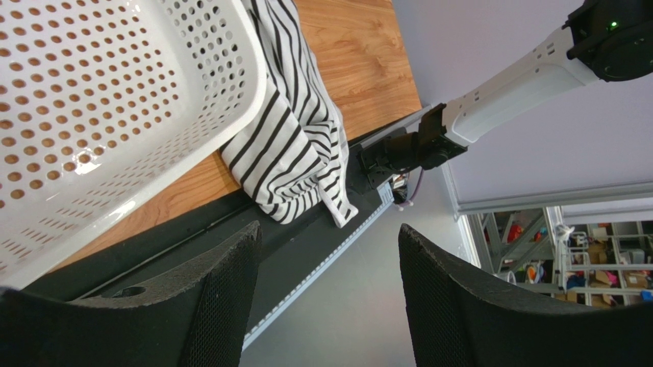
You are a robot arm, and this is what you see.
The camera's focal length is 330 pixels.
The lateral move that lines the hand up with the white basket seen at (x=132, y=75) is 18.0 centimeters to the left.
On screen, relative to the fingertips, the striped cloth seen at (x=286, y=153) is higher.
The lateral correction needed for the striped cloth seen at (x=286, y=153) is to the left.
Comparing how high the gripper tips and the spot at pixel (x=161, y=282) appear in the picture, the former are higher.
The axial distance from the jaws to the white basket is 18.5 centimeters.
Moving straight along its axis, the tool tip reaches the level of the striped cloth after 16.8 centimeters.
